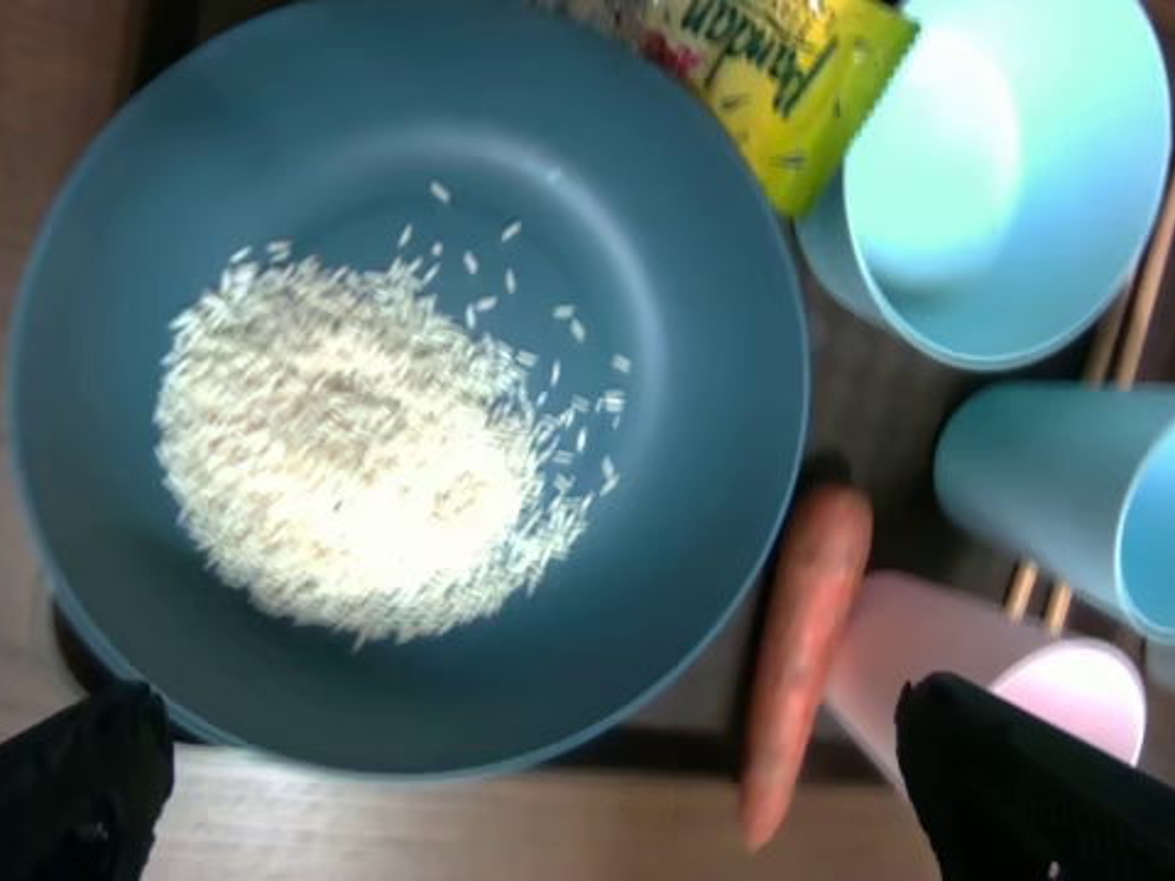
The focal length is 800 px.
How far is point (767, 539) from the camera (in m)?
0.231
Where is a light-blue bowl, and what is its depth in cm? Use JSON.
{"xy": [975, 231], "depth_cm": 28.3}
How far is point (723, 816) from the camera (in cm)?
31.8
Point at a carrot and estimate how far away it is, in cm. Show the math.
Position in the image: (823, 559)
Opposite edges: (759, 658), (825, 675)
Apparent size = sqrt((825 - 759)^2 + (675 - 658)^2) = 68 px
Actual size ≈ 2.3 cm
Distance from the camera = focal length * actual size / apparent size = 800 * 2.3 / 68 = 27.1 cm
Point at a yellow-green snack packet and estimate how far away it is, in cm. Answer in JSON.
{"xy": [791, 62], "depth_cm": 20.7}
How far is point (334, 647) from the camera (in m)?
0.236
